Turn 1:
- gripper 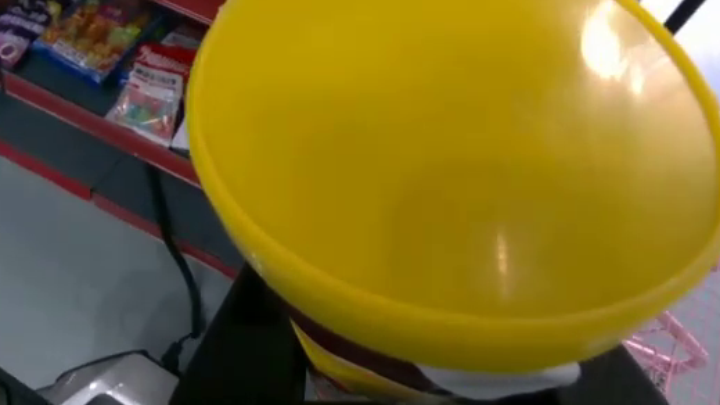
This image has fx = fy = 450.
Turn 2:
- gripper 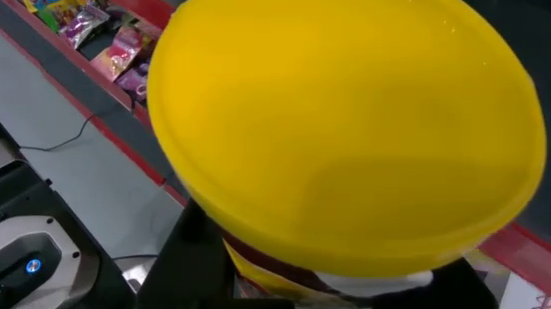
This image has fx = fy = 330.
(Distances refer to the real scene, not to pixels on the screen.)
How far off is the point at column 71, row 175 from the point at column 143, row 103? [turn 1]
approx 0.559 m
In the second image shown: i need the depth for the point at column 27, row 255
Roughly 0.367 m from the viewpoint.
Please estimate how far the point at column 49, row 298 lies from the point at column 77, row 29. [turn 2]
That's roughly 0.842 m.
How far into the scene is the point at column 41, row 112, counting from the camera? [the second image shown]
Depth: 1.369 m.
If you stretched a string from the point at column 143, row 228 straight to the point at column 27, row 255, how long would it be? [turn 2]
Just about 0.827 m.
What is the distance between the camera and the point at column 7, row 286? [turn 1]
1.126 m or so.
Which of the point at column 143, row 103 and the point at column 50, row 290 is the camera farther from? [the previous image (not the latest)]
The point at column 50, row 290 is further.
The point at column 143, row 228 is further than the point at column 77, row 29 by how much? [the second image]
Close to 0.233 m.
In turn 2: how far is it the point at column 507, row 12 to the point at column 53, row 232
~0.582 m
